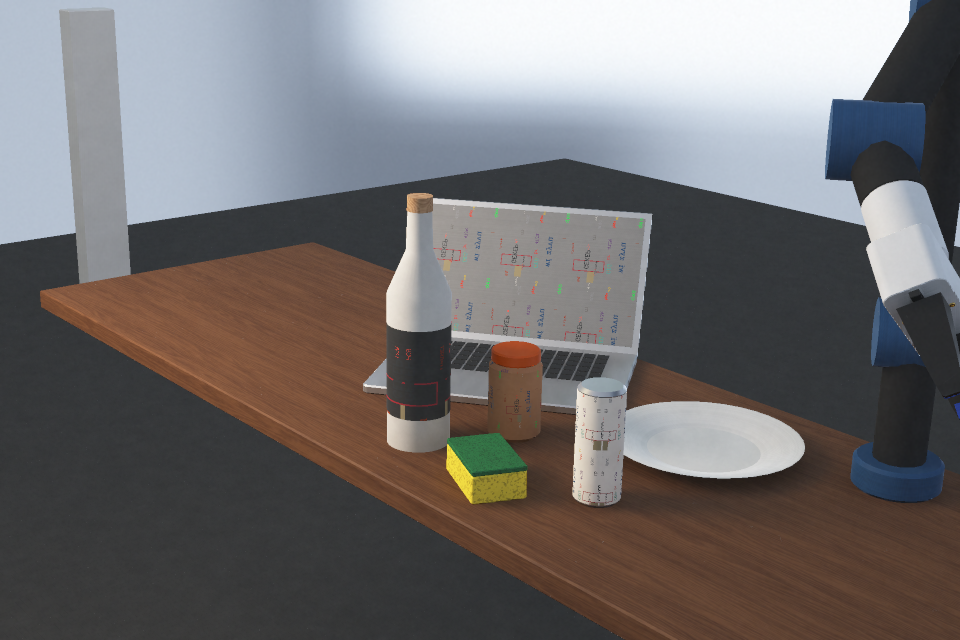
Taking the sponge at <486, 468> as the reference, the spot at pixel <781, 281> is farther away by 4.1 meters.
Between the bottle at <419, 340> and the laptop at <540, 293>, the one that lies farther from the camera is the laptop.
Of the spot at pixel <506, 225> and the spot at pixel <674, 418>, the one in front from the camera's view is the spot at pixel <674, 418>.
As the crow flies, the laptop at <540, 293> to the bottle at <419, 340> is 0.4 meters.
